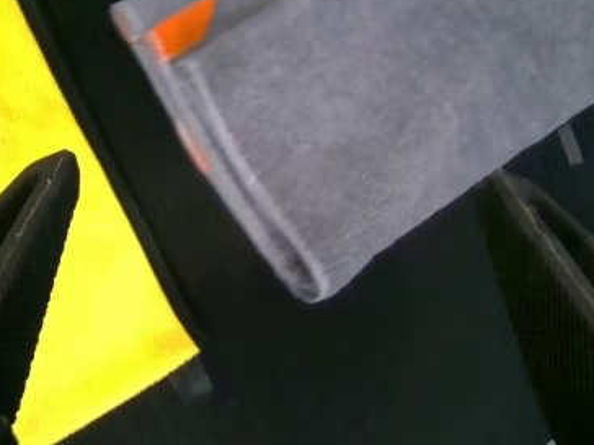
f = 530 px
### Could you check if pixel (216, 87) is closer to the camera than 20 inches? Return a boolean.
true

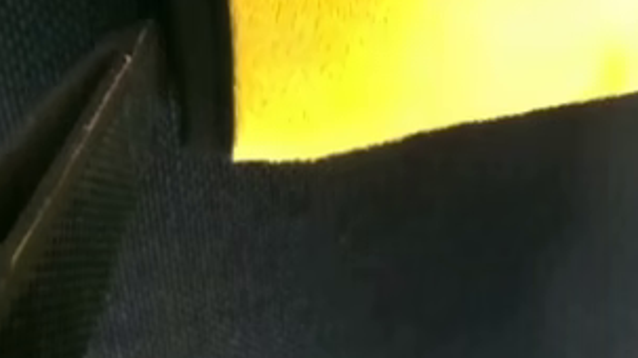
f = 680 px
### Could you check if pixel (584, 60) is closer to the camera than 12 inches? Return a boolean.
true

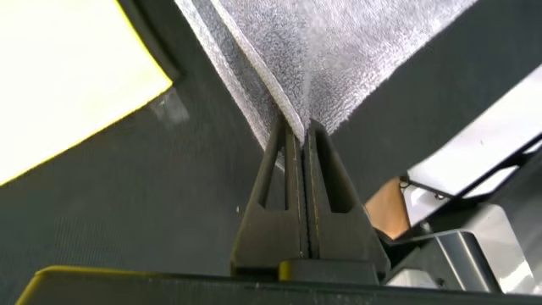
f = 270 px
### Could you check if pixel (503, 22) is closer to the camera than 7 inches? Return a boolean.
false

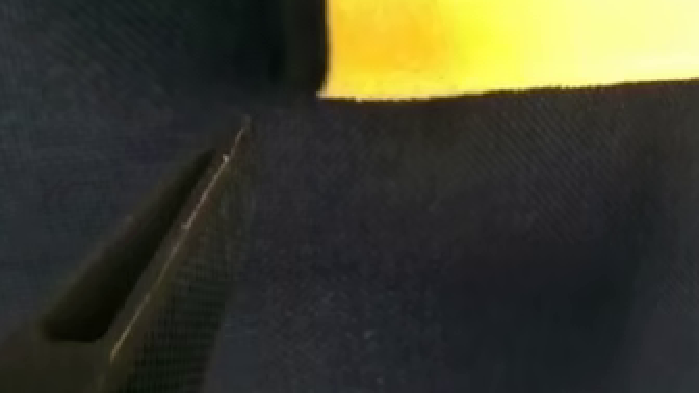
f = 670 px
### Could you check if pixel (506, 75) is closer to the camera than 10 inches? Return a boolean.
true

